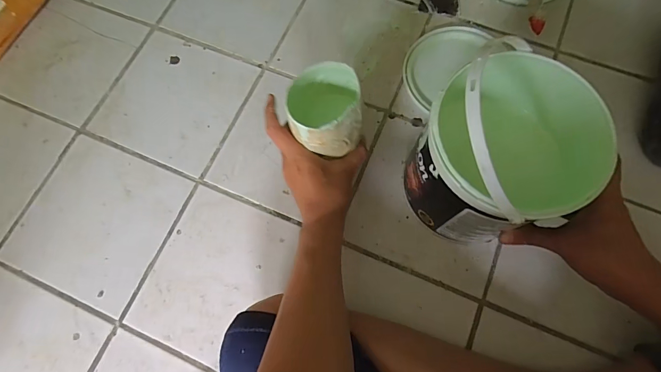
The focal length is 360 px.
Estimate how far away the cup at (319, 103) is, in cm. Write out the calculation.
Edge pixels: (327, 61), (327, 157)
Actual size ≈ 11.3 cm
Size in pixels = 157 - 61 = 96 px
Distance = focal length · actual size / size in pixels = 360 · 11.3 / 96 = 42.4 cm
